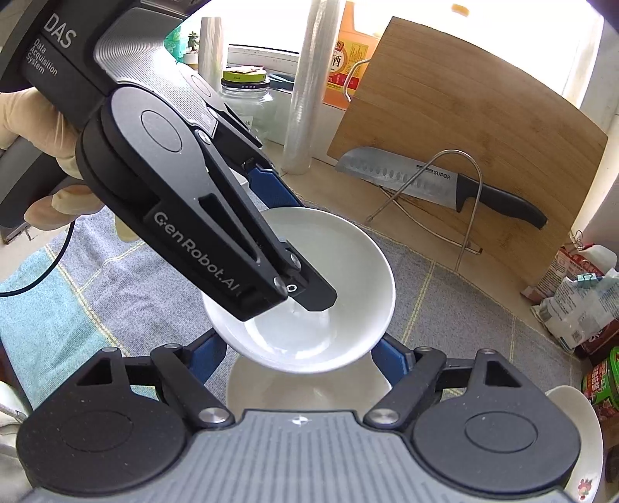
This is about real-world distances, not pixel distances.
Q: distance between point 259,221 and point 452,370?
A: about 8.8 cm
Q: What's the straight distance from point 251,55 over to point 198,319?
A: about 63.0 cm
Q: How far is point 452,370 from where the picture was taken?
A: about 8.7 cm
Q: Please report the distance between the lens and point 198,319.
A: about 25.9 cm
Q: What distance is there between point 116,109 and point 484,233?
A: about 39.0 cm
